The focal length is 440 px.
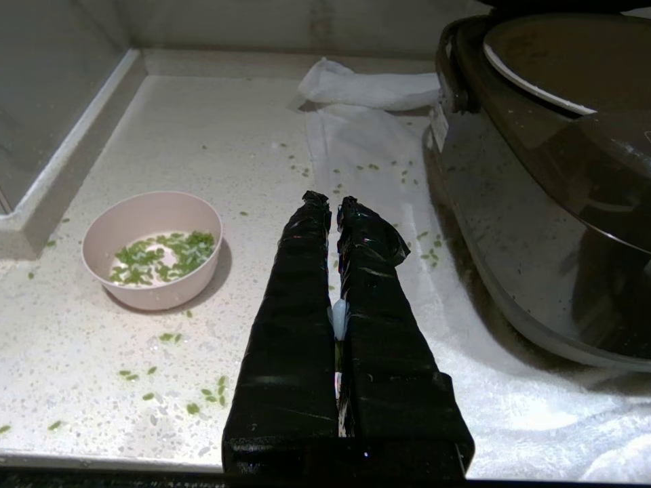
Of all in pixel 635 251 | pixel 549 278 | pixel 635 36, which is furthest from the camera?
pixel 635 36

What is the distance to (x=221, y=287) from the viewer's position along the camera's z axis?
0.397m

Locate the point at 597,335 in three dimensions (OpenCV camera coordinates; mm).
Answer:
(172, 59, 294)

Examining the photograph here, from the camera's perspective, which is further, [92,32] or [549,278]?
[92,32]

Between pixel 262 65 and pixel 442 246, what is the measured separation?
0.442m

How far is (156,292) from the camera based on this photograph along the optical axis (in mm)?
343

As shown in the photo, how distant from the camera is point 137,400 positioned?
31.4cm

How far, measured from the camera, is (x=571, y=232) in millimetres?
269

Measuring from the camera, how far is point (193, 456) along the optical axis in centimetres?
29.2

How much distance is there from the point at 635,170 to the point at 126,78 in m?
0.616

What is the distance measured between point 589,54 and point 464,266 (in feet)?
0.667

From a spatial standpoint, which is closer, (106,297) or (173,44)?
(106,297)

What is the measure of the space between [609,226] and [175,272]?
12.87 inches

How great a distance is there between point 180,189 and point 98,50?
0.237m

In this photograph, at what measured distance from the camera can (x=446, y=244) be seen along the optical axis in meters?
0.453

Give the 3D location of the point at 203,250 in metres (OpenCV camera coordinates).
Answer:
(-0.115, 0.007, 0.410)

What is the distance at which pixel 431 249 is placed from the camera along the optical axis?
447 mm

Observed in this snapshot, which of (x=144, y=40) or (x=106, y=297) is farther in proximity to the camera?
(x=144, y=40)

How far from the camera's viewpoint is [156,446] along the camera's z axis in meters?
0.293

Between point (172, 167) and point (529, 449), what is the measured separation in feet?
1.489

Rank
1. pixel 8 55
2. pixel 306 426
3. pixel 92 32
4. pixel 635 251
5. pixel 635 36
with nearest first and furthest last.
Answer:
pixel 306 426
pixel 635 251
pixel 8 55
pixel 635 36
pixel 92 32

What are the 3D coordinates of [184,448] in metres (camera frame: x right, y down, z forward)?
(-0.097, 0.142, 0.295)

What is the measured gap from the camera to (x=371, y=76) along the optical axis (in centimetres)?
65.1
